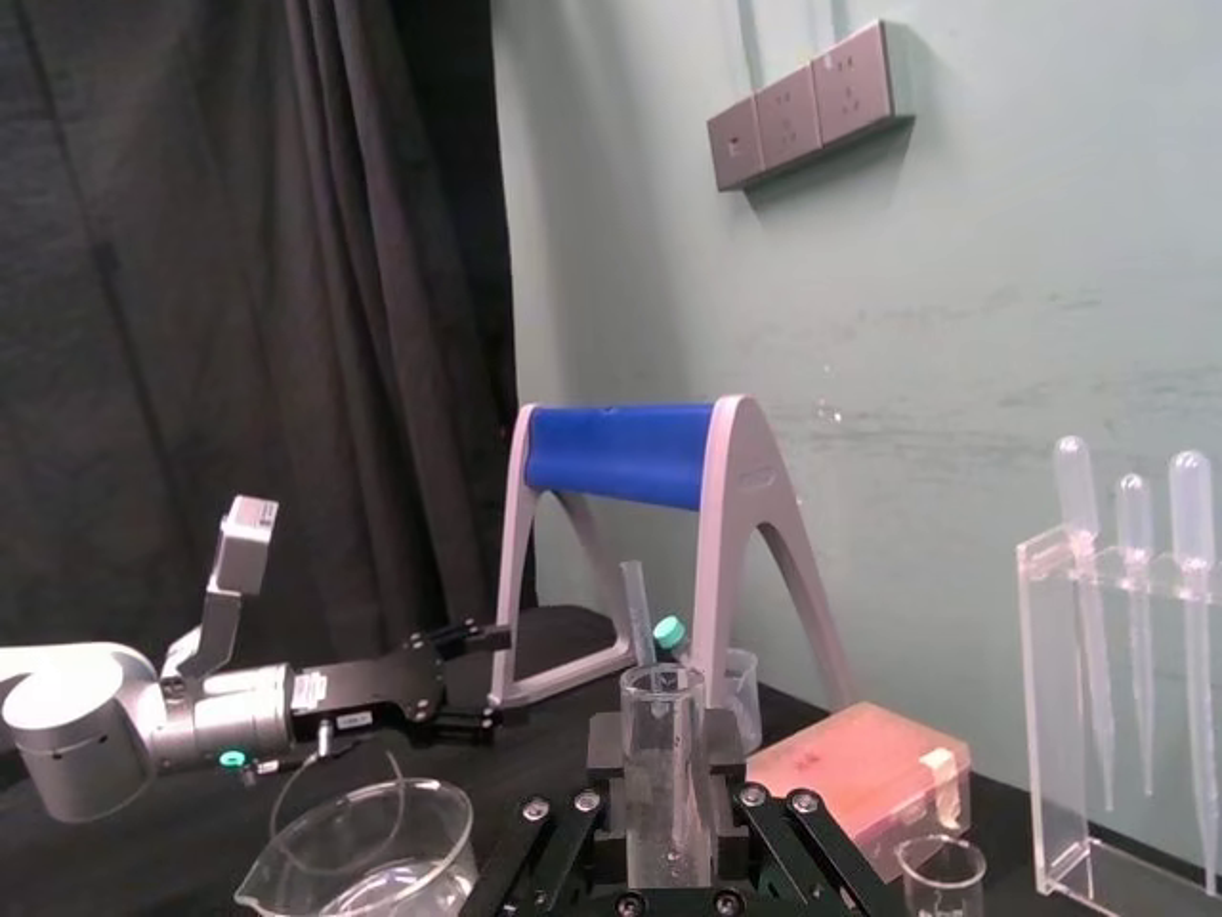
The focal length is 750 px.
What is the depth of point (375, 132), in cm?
100.4
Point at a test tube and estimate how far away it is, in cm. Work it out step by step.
Position in the image: (655, 858)
Endpoints: (625, 777), (707, 774)
Span in the image = sqrt((707 - 625)^2 + (777 - 774)^2) = 82 px
True span: about 1.7 cm
Depth = focal length * true span / span in the image = 750 * 1.7 / 82 = 15.5 cm
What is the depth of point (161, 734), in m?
0.44
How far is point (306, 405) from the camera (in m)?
1.22
